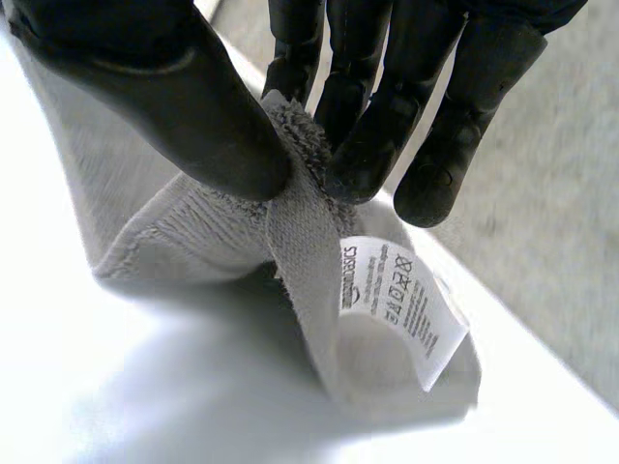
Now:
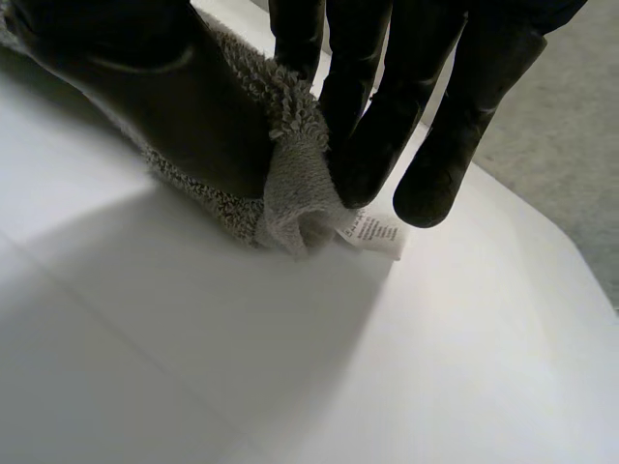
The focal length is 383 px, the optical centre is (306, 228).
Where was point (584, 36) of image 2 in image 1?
out of view
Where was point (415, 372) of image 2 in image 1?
out of view
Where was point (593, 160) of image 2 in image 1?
out of view
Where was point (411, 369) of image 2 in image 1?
out of view
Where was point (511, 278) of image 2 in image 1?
out of view
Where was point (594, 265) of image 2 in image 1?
out of view
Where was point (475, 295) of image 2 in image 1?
out of view
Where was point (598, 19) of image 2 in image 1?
out of view
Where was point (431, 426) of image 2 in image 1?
out of view
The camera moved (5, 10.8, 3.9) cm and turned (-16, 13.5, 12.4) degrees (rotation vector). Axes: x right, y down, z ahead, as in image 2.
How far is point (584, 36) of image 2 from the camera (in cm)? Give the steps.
Same point in image 1: out of view, so can't triangulate
Depth ≈ 45.8 cm
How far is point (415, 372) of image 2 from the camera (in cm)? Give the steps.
Same point in image 1: out of view, so can't triangulate
Depth ≈ 13.7 cm
